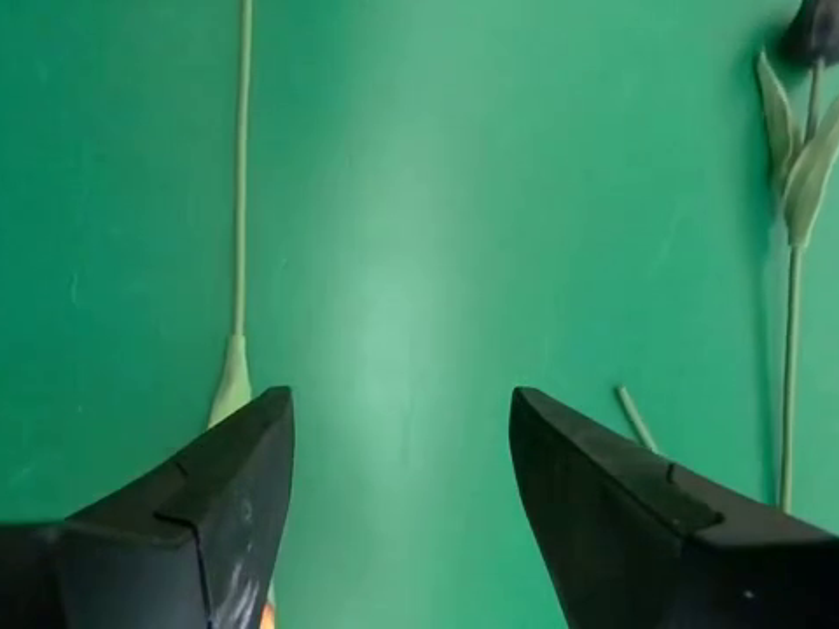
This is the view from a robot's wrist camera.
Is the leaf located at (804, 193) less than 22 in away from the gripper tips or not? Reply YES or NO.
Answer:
YES
